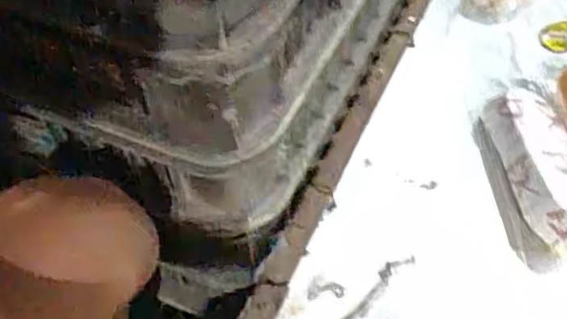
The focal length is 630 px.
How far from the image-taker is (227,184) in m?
0.441

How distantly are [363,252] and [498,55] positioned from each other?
0.820ft

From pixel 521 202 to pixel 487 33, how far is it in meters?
0.204

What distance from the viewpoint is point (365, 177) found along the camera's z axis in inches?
20.89

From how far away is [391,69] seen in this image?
0.608 meters

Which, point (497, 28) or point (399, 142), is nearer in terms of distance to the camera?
point (399, 142)

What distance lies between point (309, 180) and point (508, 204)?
6.41 inches

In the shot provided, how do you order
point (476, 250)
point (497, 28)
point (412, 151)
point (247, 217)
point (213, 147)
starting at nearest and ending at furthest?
point (213, 147) → point (247, 217) → point (476, 250) → point (412, 151) → point (497, 28)

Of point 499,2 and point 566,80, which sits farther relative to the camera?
point 499,2

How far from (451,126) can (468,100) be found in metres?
0.040

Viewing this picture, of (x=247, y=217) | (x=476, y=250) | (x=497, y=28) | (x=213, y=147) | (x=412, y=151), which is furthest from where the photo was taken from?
(x=497, y=28)

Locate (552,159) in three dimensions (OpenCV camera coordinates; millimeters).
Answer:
(212, 0, 483)

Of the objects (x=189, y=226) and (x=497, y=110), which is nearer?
(x=189, y=226)

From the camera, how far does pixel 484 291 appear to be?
0.466 m

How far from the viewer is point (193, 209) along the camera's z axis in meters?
0.439

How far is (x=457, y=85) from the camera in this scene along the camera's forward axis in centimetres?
58.7

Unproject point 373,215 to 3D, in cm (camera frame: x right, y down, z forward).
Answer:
(7.4, 4.6, 51.0)

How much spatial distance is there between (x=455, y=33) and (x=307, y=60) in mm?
276

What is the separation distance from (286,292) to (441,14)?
335mm

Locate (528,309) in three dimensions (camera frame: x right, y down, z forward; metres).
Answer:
(0.182, 0.111, 0.459)

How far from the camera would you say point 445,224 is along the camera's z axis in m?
0.500

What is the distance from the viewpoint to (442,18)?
0.624 meters

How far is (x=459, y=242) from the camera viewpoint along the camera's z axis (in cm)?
49.1
